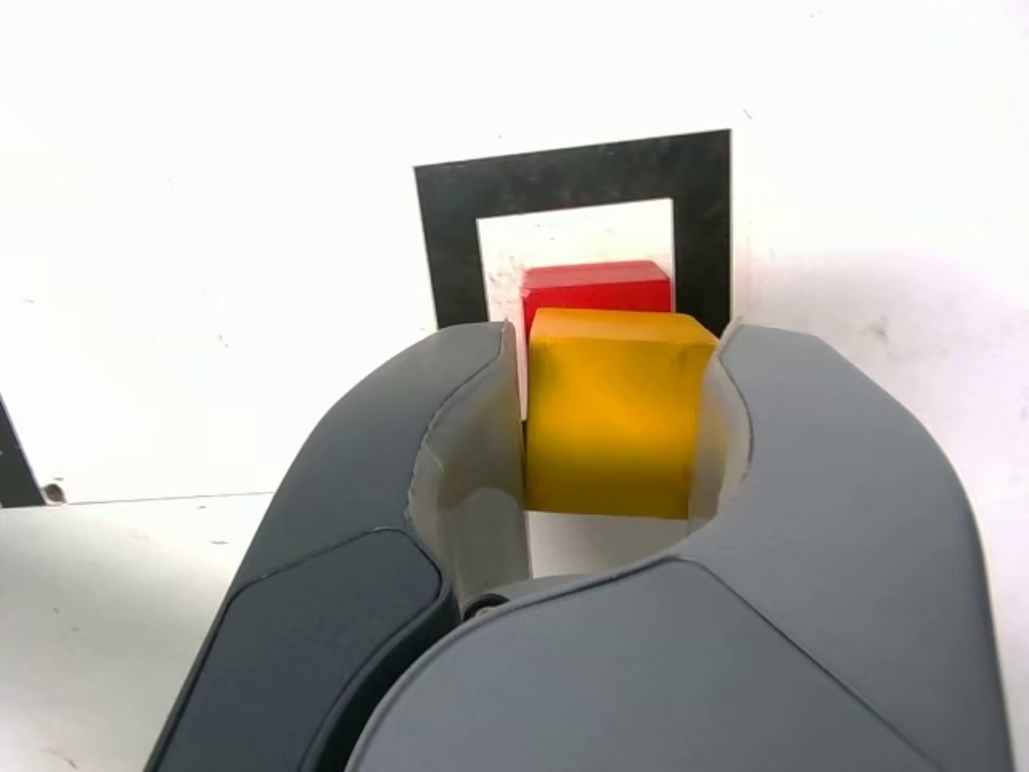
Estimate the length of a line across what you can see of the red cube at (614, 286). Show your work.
True size ≈ 4.1 cm
Edges: (522, 305), (667, 276)
Size in the image = √((667 - 522)² + (305 - 276)²) = 148 px
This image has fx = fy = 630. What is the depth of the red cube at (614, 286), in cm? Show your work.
Depth = focal length × true size / size in the image = 630 × 4.1 / 148 = 17.5 cm
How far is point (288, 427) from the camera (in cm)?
23.1
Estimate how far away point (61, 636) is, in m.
0.272
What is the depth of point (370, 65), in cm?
18.8
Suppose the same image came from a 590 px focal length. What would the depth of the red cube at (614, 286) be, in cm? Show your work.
Depth = focal length × true size / size in the image = 590 × 4.1 / 148 = 16.3 cm
